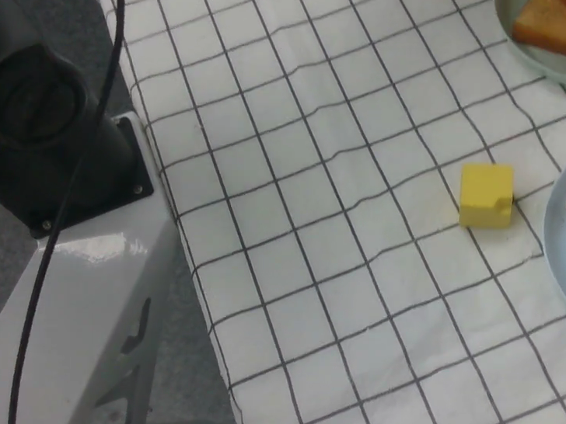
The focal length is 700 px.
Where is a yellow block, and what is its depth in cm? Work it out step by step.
Position in the image: (485, 178)
Opposite edges: (486, 165), (486, 227)
Apparent size = 227 - 165 = 62 px
Real size ≈ 4.4 cm
Distance = focal length · real size / apparent size = 700 · 4.4 / 62 = 49.7 cm
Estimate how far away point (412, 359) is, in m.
0.48
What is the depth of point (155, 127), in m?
0.60
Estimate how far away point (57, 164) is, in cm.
49.6
